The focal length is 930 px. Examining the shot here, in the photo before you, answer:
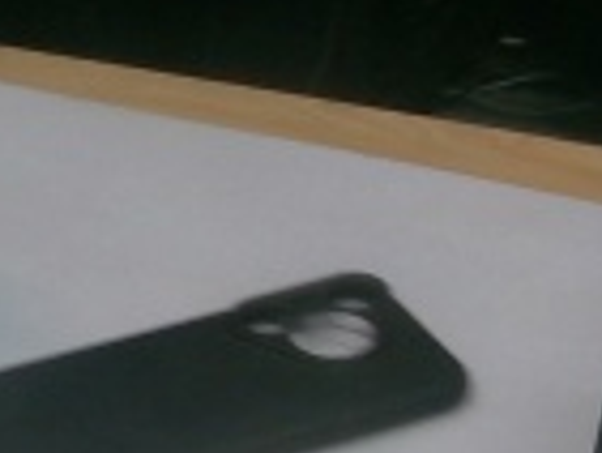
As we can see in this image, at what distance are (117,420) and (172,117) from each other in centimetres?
31.6

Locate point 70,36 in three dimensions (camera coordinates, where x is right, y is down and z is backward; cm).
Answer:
(-41.5, -34.3, -166.4)

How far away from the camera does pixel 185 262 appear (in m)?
0.400

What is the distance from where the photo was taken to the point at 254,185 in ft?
1.513

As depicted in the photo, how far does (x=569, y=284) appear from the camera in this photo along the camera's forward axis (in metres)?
0.380

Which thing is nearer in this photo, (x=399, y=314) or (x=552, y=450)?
(x=552, y=450)

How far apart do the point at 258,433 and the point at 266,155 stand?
0.729 feet

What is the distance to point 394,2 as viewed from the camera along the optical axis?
1798 mm

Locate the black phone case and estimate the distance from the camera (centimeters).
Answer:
(207, 399), 30.5 centimeters

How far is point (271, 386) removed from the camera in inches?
12.25

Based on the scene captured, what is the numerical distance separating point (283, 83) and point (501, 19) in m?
0.748

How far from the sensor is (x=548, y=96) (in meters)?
2.101

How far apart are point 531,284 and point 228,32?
1.340 meters

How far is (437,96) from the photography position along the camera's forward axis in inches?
82.13

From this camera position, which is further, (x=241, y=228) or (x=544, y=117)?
(x=544, y=117)

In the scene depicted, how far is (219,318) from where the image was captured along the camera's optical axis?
13.62 inches

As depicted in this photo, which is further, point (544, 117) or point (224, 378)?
point (544, 117)

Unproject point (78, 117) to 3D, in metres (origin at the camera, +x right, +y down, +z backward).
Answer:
(-0.132, -0.065, -0.548)
